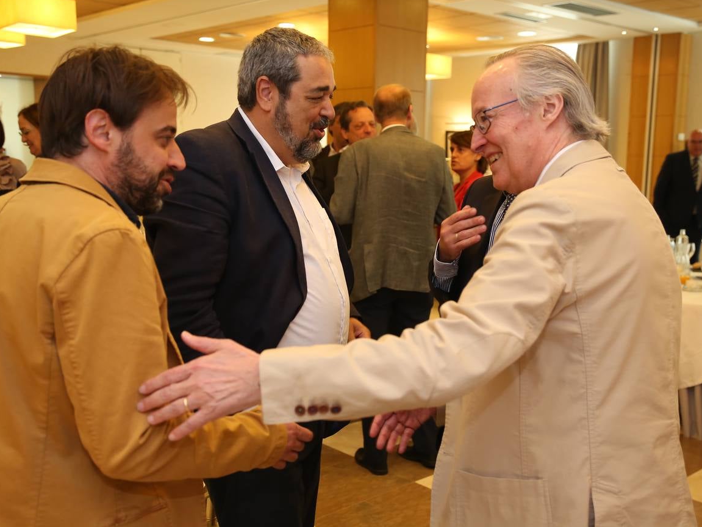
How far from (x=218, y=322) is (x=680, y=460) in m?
1.05

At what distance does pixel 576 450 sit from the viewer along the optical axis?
1.30 meters

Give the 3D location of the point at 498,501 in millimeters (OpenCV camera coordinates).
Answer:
(284, 458, 1384)

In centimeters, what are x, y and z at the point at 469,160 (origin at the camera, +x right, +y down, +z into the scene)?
(72, -62, 433)

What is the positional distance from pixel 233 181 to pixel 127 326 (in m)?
0.74

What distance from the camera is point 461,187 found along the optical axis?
4.39 meters

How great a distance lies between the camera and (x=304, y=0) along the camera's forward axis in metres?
8.38

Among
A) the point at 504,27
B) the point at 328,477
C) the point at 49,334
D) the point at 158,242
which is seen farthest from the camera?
the point at 504,27

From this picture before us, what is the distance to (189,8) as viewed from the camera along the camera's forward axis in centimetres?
900

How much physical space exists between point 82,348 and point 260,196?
819 mm

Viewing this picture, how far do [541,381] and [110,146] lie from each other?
2.88 feet

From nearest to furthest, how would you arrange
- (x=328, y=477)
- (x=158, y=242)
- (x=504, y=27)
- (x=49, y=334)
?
(x=49, y=334) → (x=158, y=242) → (x=328, y=477) → (x=504, y=27)

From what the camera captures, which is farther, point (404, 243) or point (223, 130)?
point (404, 243)

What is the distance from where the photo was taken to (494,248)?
129 centimetres

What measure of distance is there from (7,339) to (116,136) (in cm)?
38

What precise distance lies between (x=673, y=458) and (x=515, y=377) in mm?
329

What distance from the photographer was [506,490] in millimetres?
1373

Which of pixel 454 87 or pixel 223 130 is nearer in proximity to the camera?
pixel 223 130

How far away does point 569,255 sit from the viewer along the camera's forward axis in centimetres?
125

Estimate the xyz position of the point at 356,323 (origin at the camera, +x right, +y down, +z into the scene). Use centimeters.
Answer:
(2, 18, 218)

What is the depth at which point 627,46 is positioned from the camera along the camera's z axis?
11.0 metres

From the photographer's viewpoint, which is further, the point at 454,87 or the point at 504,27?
the point at 454,87

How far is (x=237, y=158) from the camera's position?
1.81 meters
